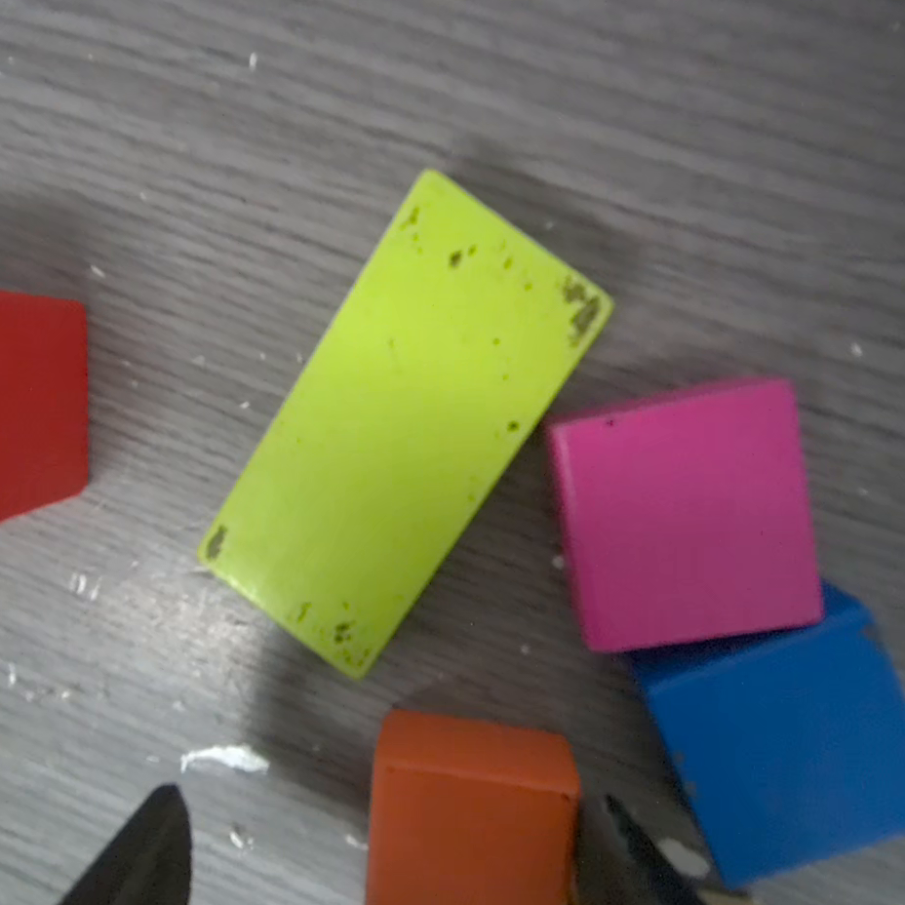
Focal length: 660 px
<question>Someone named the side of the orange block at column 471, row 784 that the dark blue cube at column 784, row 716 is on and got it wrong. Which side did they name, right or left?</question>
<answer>Left</answer>
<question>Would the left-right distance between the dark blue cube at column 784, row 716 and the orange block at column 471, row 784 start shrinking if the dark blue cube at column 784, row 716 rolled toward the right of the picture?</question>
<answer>No</answer>
